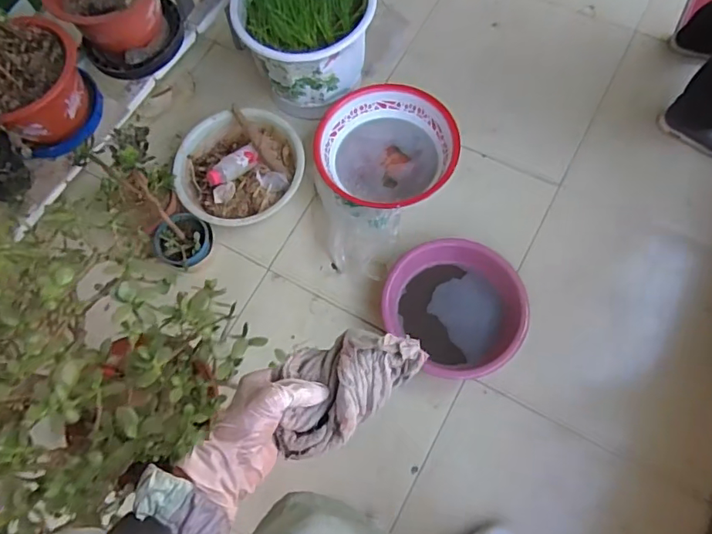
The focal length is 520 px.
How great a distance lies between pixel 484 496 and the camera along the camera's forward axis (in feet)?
4.127

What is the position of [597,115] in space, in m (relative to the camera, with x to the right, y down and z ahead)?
(0.685, -0.432, 1.535)

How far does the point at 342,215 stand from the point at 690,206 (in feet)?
3.016

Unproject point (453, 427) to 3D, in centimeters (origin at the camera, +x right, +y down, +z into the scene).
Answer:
(23.7, 39.2, 129.4)

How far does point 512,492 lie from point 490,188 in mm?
803

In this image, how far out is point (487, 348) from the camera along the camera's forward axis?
51.94 inches

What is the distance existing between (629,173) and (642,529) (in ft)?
2.881

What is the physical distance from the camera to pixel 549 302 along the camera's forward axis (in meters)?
1.408

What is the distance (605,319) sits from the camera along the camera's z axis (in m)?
1.375

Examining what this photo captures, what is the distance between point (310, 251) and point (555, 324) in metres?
0.669

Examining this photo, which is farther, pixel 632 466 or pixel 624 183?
pixel 624 183

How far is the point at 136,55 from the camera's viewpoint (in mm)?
1357

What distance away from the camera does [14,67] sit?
118.8 centimetres

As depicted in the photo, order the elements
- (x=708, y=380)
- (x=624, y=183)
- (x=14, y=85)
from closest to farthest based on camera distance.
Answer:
(x=14, y=85) < (x=708, y=380) < (x=624, y=183)

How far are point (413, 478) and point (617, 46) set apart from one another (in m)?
1.373

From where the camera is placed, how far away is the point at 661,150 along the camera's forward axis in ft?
4.818

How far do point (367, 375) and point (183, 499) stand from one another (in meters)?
0.169

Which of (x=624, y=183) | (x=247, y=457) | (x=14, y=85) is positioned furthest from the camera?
(x=624, y=183)

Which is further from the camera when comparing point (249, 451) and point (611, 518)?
point (611, 518)

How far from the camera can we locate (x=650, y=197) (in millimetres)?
1438

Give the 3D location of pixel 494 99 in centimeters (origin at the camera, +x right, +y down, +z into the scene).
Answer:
(40.2, -48.6, 155.2)

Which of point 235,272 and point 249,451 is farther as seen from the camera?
point 235,272

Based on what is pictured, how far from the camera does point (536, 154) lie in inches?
58.22
